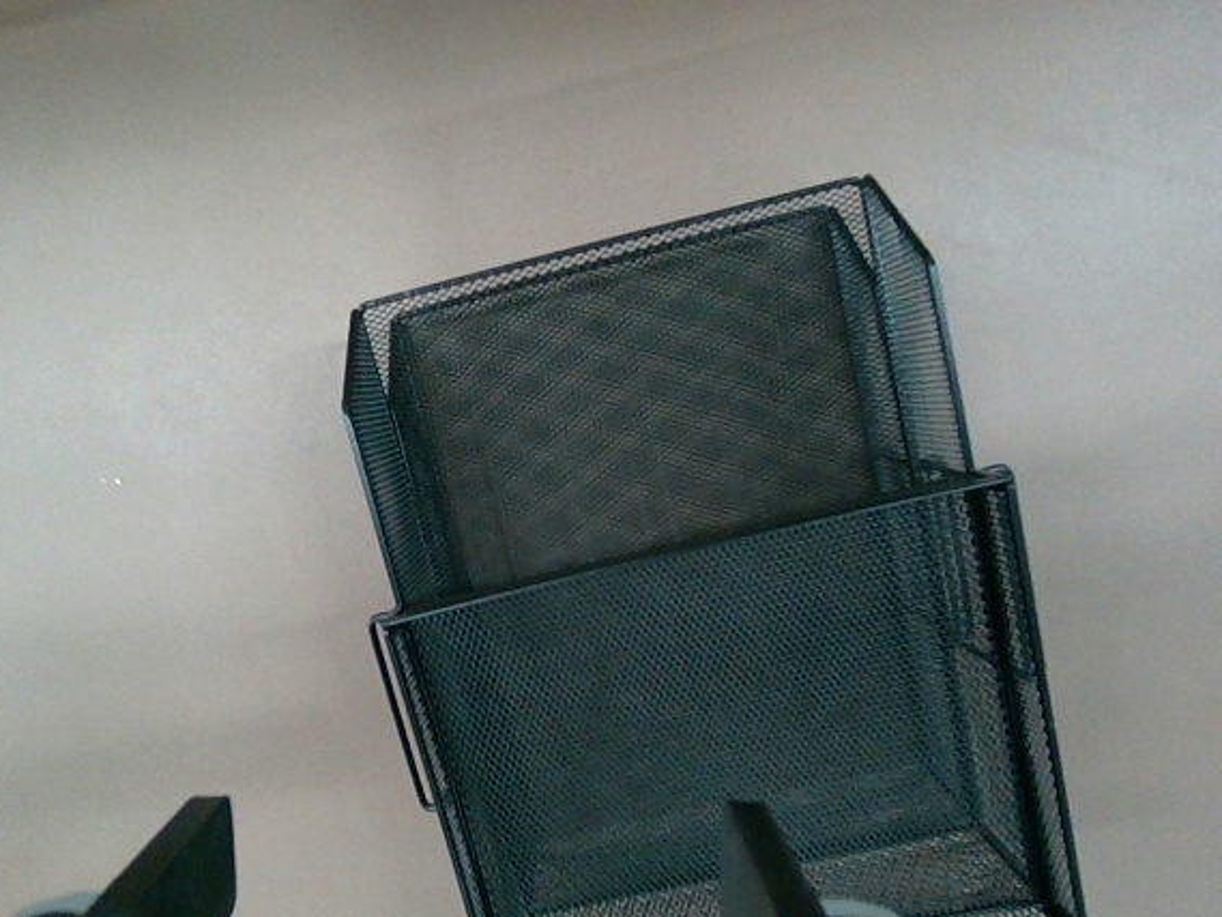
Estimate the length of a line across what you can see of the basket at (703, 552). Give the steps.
Actual span ≈ 25.6 cm
Edges: (387, 675), (1022, 553)
Span in pixels = √((1022 − 387)² + (675 − 553)²) = 647 px
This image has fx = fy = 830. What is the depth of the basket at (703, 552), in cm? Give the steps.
Distance from the camera = focal length × actual span / span in pixels = 830 × 25.6 / 647 = 32.8 cm
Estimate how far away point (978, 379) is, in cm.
44.6
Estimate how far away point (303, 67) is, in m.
0.444
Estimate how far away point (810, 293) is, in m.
0.444
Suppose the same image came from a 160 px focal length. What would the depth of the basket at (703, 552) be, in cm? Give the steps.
Distance from the camera = focal length × actual span / span in pixels = 160 × 25.6 / 647 = 6.3 cm
